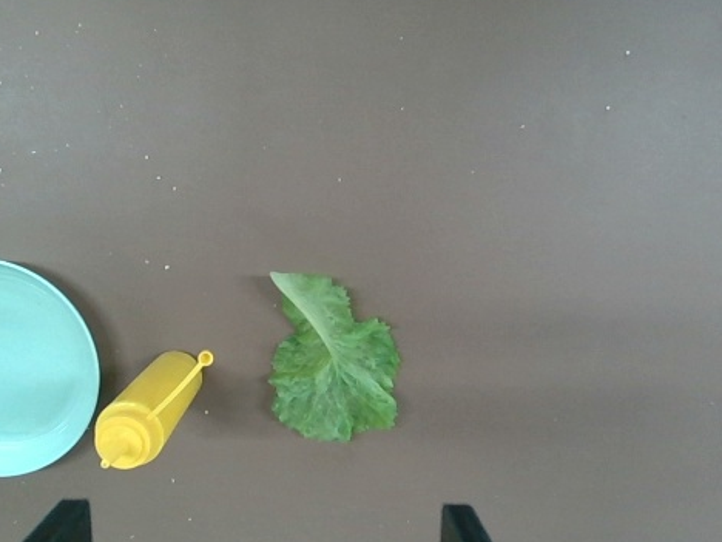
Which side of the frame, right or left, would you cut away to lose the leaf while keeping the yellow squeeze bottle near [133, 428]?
Right.
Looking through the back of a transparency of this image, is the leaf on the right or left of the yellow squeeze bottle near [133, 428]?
Left.
